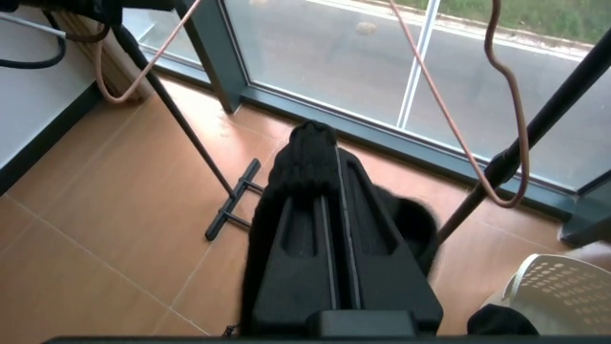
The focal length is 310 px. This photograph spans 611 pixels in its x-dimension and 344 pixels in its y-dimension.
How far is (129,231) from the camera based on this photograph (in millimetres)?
1274

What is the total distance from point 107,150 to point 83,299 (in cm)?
67.4

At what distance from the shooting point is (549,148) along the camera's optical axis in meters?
1.057

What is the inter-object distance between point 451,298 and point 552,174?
0.593 metres

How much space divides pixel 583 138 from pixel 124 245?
1.682 metres

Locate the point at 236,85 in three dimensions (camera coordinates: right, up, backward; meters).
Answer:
(-0.328, 0.422, -1.501)

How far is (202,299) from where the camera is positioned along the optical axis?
1.130 meters

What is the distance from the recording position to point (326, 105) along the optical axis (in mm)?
1462

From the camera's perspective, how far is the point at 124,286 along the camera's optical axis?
1.174 m

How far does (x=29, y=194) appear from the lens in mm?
1409

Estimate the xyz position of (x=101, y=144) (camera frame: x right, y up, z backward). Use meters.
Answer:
(-0.986, 0.136, -1.496)

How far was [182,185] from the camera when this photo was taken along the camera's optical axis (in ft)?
4.434

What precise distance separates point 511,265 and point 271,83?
1263 millimetres

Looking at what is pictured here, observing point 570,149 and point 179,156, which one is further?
point 179,156

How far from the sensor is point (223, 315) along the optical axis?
1.099 m

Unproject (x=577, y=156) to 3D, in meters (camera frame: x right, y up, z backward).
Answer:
(0.911, 0.055, -1.020)

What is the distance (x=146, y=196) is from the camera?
1342 mm

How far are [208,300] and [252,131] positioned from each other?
74.2cm

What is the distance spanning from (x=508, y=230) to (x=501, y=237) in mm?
38
